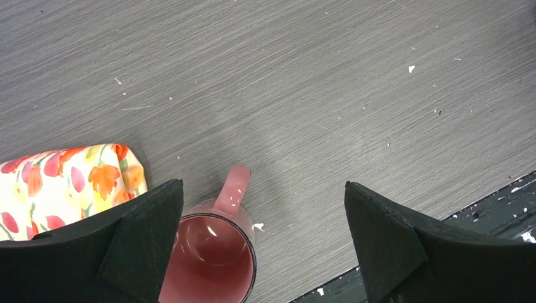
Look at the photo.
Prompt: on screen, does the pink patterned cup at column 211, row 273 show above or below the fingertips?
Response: In the image, the pink patterned cup at column 211, row 273 is below the fingertips.

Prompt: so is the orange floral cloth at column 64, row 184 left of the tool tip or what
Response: Yes.

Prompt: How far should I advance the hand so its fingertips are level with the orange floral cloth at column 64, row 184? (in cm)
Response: 7.0 cm forward.

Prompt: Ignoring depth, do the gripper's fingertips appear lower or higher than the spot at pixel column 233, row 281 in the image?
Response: In the image, the gripper's fingertips appear higher than the spot at pixel column 233, row 281.

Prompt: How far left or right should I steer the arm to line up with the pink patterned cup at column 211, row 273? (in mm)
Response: 60 mm to the left, approximately.

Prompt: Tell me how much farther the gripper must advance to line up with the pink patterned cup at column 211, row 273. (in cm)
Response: Around 1.0 cm forward.

